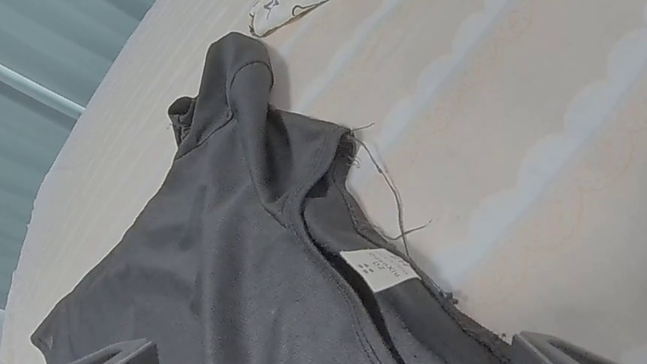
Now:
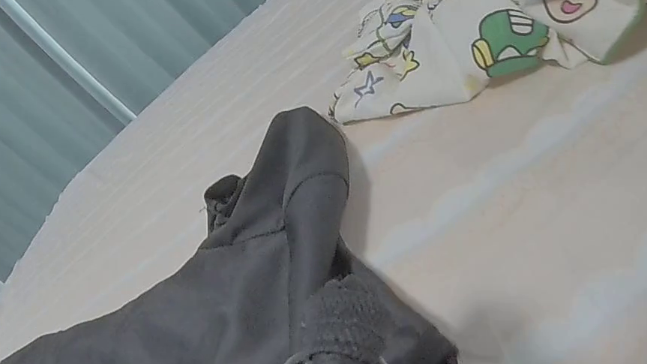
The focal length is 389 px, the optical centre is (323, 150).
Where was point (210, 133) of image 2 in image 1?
[161, 86]
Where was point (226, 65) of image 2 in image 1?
[160, 30]
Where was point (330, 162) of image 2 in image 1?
[254, 56]
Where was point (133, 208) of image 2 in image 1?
[110, 170]
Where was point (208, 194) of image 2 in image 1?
[170, 111]
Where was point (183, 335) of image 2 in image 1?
[177, 222]
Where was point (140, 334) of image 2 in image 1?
[144, 241]
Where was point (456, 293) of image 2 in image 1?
[349, 106]
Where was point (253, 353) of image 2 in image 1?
[227, 197]
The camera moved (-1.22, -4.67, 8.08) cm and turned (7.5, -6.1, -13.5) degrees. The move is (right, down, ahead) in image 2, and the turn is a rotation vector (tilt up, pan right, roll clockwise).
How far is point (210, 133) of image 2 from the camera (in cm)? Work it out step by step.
Match in image 1: (161, 86)
Lens distortion: too large to triangulate
Depth ~ 50.8 cm
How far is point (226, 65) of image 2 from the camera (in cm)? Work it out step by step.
Match in image 1: (160, 30)
Lens distortion: too large to triangulate
Depth ~ 76.8 cm
